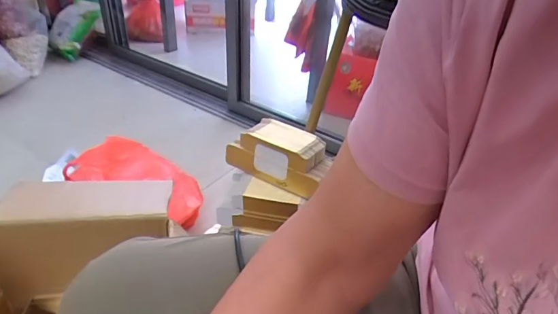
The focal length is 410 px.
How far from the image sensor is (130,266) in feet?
1.17

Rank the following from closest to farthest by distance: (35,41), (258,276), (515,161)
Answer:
(515,161), (258,276), (35,41)

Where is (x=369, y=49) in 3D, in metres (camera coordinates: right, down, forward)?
(0.331, -0.393, 1.503)

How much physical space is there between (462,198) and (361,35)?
1265 mm

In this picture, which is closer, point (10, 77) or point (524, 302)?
point (524, 302)

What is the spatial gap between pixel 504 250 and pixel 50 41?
227.4cm

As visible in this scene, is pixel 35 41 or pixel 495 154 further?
pixel 35 41

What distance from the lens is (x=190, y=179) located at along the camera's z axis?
1150 mm

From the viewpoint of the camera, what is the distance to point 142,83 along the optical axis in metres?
1.84

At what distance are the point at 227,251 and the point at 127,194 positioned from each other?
0.54m

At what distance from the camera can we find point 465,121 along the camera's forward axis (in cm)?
21.3

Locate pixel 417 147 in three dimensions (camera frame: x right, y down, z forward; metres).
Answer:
(0.081, -0.006, 0.241)

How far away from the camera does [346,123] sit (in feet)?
5.18

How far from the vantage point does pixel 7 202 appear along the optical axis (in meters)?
0.80

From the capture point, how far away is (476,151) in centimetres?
21.9

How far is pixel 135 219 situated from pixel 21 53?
60.21 inches

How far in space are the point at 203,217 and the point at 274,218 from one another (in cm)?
36.8

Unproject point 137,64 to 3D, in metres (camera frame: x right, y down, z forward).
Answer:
(-0.686, -0.448, 2.003)

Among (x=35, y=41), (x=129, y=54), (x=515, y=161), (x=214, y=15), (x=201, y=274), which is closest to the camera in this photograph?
(x=515, y=161)

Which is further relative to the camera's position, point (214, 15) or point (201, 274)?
point (214, 15)

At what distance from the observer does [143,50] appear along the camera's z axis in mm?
2086

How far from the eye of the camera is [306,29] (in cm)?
148.1

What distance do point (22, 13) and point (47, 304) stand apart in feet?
5.10
